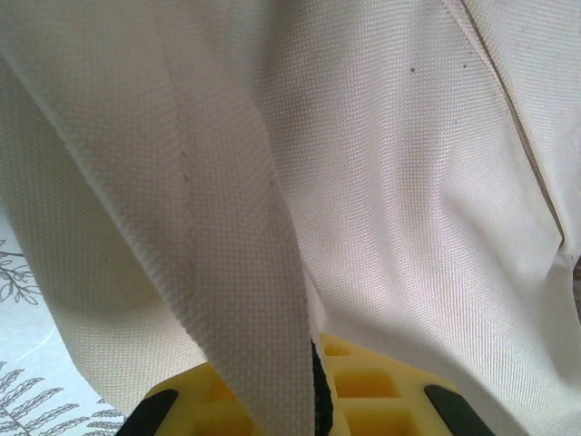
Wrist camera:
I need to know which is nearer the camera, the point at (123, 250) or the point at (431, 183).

The point at (123, 250), it seems.

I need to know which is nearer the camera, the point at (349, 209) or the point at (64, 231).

The point at (64, 231), it seems.

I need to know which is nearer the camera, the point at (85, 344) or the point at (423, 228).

The point at (85, 344), it seems.

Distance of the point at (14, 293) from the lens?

About 0.099 m.

